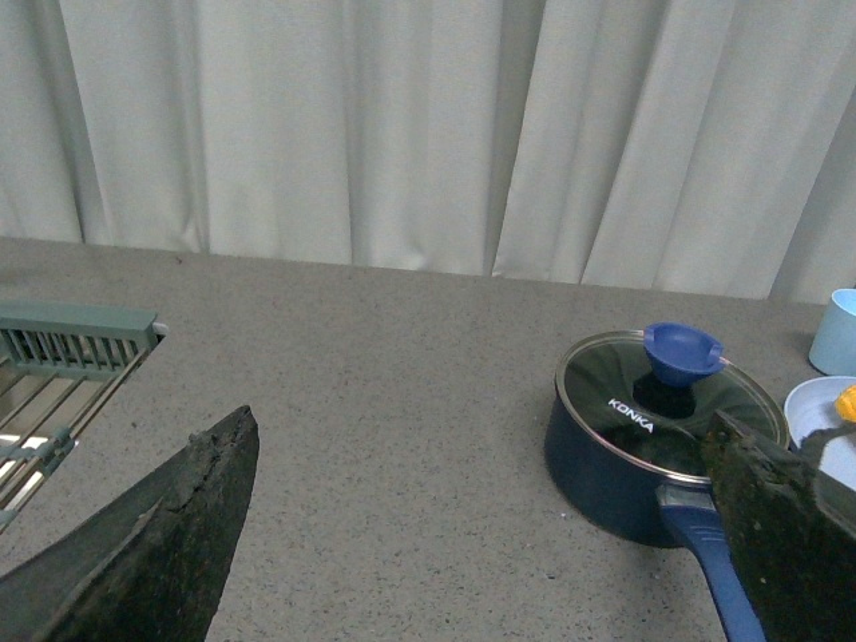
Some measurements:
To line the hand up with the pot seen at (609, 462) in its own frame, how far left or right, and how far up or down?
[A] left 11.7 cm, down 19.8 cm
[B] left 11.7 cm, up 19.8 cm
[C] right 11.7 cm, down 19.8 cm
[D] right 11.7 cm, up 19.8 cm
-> [C]
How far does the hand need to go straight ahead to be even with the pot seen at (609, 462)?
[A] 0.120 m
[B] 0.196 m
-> [B]
